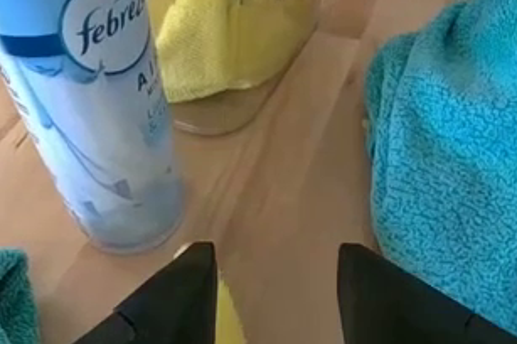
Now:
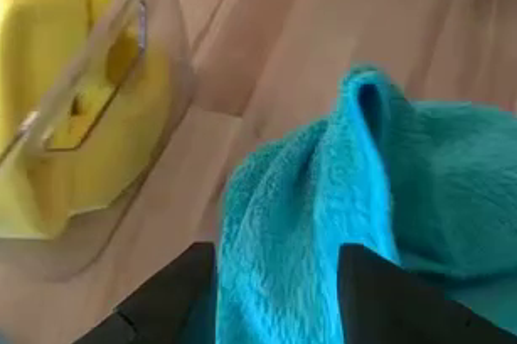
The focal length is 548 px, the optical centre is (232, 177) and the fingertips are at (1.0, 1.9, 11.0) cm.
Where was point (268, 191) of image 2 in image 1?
[429, 36]
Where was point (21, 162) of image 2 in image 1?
out of view
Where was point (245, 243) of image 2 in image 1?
[419, 62]
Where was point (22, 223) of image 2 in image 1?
[213, 61]
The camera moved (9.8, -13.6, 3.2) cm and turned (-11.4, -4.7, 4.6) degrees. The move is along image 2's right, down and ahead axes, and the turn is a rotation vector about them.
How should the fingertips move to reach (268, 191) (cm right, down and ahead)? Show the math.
Match in image 1: (429, 36)
Lens distortion: small
Without the rotation = (429, 36) rotated by (11.4, 4.7, -4.6) degrees = (482, -115)
Shift in y = -115 − 191 = -306 px
Pixels from centre = -115 − 177 = -292 px
Depth = (focal length × move down − pixels from centre × move ahead) / shift = (548 × (-13.6) − (-292) × 3.2) / (-306) = (-7452.8 − (-934.4)) / (-306) = -6518.4 / (-306) = 21.3 cm
Right of the camera = (x − centre x) × depth / focal length = (268 − 232) × 21.3 / 548 = 1.4 cm
Down from the camera = (y − centre y) × depth / focal length = (191 − 177) × 21.3 / 548 = 0.5 cm
Offset = (right, down, depth) − fingertips = (1.4, 0.5, 21.3) − (1.0, 1.9, 11.0) = (0.4, -1.4, 10.3) cm
Would the fingertips close on that exact spot? no
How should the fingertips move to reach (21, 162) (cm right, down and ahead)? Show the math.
Match in image 1: out of view, so can't triangulate
Depth ≈ 22.8 cm
Right of the camera = (x − centre x) × depth / focal length = (21 − 232) × 22.8 / 548 = -8.8 cm
Down from the camera = (y − centre y) × depth / focal length = (162 − 177) × 22.8 / 548 = -0.6 cm
Offset = (right, down, depth) − fingertips = (-8.8, -0.6, 22.8) − (1.0, 1.9, 11.0) = (-9.8, -2.5, 11.8) cm
Would the fingertips close on that exact spot? no
